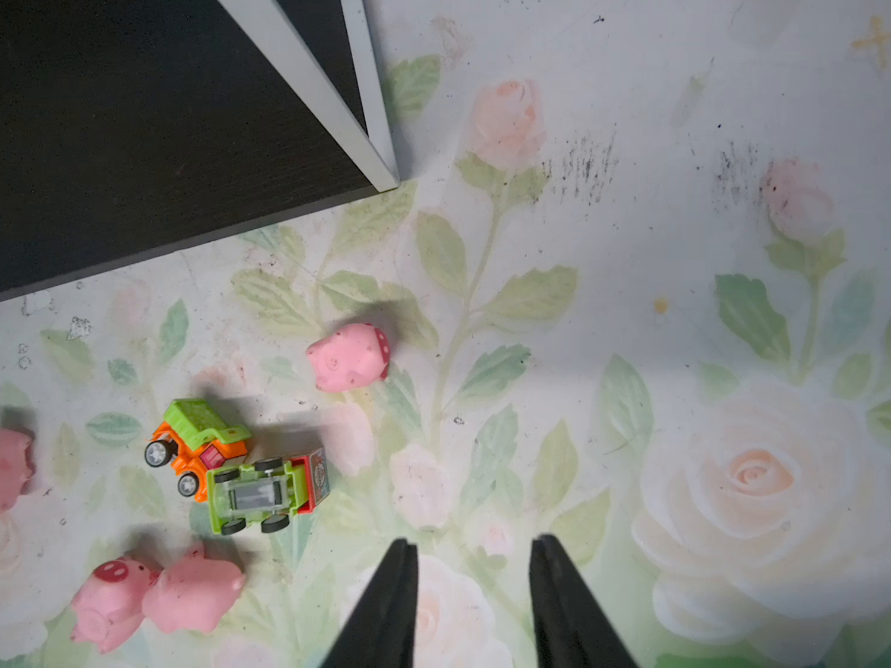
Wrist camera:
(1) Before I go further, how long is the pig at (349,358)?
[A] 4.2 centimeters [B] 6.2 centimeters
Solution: [A]
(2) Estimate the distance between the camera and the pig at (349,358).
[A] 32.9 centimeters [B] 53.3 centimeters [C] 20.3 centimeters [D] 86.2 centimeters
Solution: [C]
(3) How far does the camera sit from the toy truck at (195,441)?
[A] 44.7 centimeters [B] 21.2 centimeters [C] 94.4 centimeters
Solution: [B]
